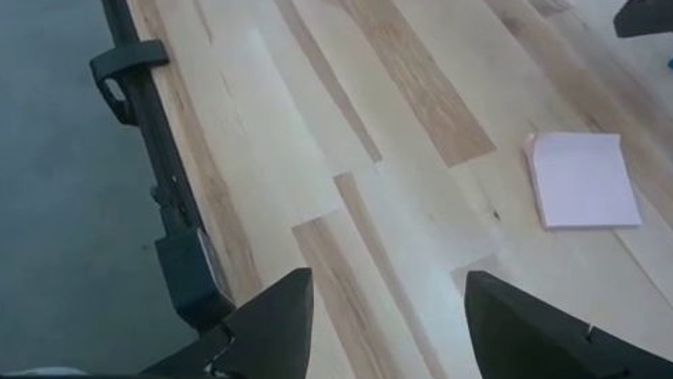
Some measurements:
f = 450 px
viewer distance to the spot at pixel (408, 87) ... 0.39 m
the spot at pixel (216, 160) distance from lens ... 0.34 m
more distant of the spot at pixel (242, 40) / the spot at pixel (236, 354) ... the spot at pixel (242, 40)
camera depth of the spot at pixel (119, 146) ... 1.30 m
line length the spot at pixel (236, 354) to the spot at pixel (281, 172) ... 0.28 m
depth at the spot at pixel (94, 305) ... 1.08 m
the spot at pixel (281, 172) observed depth ... 0.34 m
distance the spot at pixel (216, 160) to the spot at pixel (94, 305) ... 0.94 m
